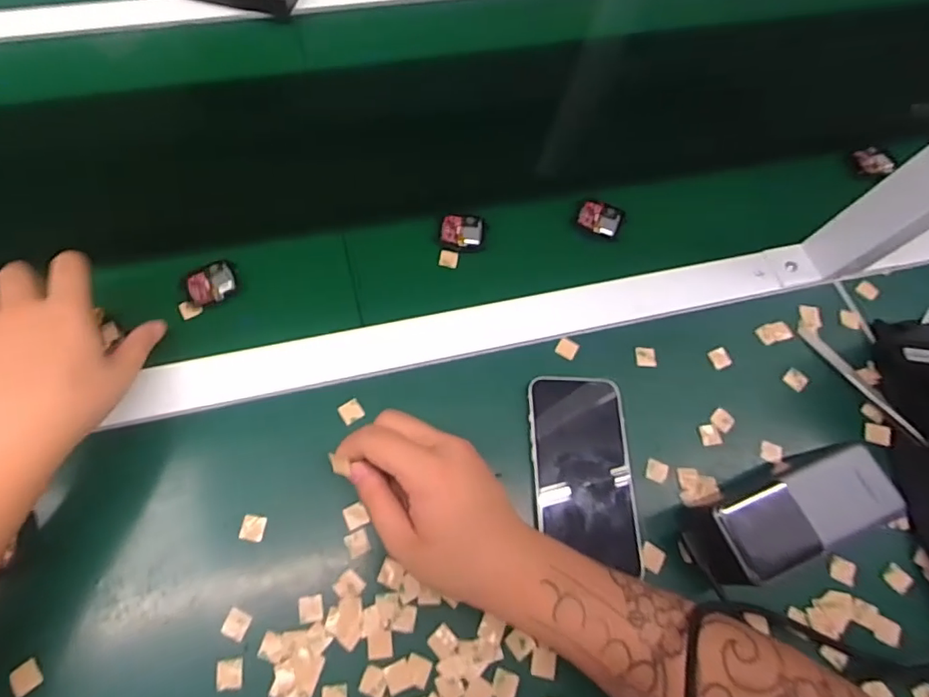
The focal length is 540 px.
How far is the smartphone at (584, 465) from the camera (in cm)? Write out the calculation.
Edge pixels: (582, 377), (598, 562)
True size parallel to the image plane ≈ 13.7 cm
Apparent size = √((598 − 582)² + (562 − 377)²) = 186 px
Distance from the camera = focal length × true size ÷ apparent size = 540 × 13.7 ÷ 186 = 39.8 cm
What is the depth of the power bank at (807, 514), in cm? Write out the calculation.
Edge pixels: (692, 557), (881, 465)
True size parallel to the image plane ≈ 14.5 cm
Apparent size = √((881 − 692)² + (557 − 465)²) = 210 px
Distance from the camera = focal length × true size ÷ apparent size = 540 × 14.5 ÷ 210 = 37.3 cm
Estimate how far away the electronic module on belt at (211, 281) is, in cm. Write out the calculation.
Edge pixels: (187, 297), (237, 273)
True size parallel to the image plane ≈ 4.7 cm
Apparent size = √((237 − 187)² + (297 − 273)²) = 55 px
Distance from the camera = focal length × true size ÷ apparent size = 540 × 4.7 ÷ 55 = 46.1 cm
